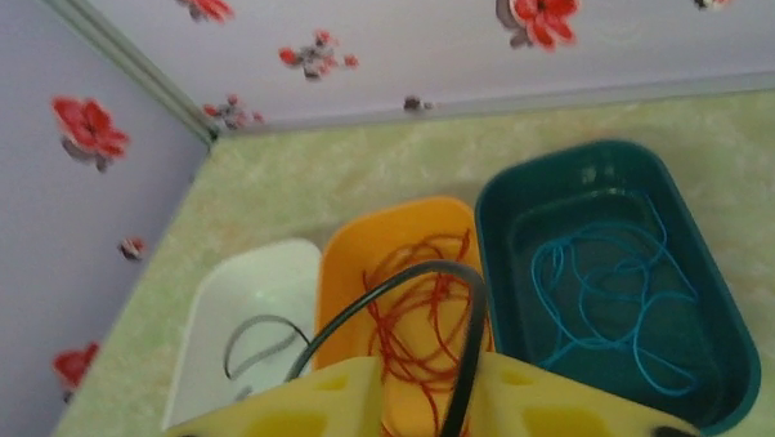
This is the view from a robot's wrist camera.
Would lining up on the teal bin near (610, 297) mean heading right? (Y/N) Y
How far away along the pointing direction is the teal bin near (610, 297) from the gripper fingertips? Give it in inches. 10.8
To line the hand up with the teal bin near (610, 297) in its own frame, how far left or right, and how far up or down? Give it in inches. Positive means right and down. (6.4, 7.6)
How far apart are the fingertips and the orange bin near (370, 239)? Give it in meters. 0.429
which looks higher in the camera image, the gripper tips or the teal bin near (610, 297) the teal bin near (610, 297)
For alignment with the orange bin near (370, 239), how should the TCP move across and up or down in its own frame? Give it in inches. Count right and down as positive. (-1.9, 7.8)
